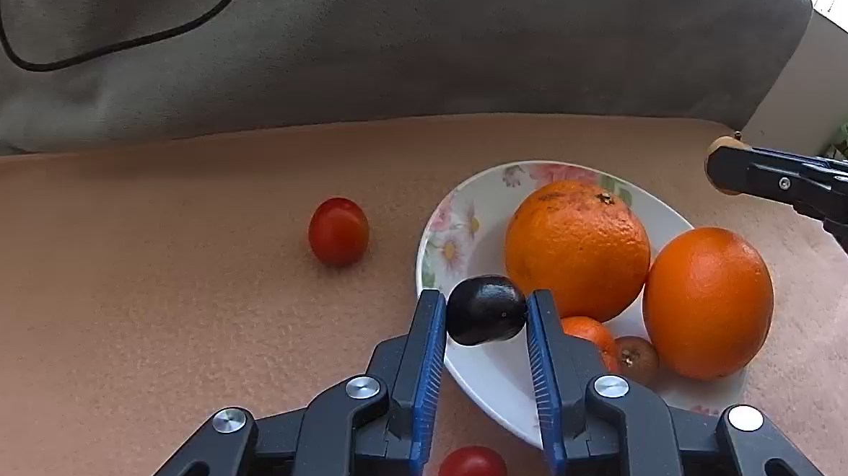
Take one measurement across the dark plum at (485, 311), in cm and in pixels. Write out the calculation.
Real size ≈ 1.8 cm
Edge pixels: (479, 277), (490, 341)
Apparent size = sqrt((490 - 479)^2 + (341 - 277)^2) = 65 px
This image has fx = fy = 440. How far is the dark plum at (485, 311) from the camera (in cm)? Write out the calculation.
Distance = focal length * real size / apparent size = 440 * 1.8 / 65 = 12.2 cm
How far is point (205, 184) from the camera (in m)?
0.214
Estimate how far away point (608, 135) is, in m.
0.347
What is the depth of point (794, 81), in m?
0.449
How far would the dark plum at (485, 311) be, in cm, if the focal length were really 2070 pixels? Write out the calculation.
Distance = focal length * real size / apparent size = 2070 * 1.8 / 65 = 57.3 cm
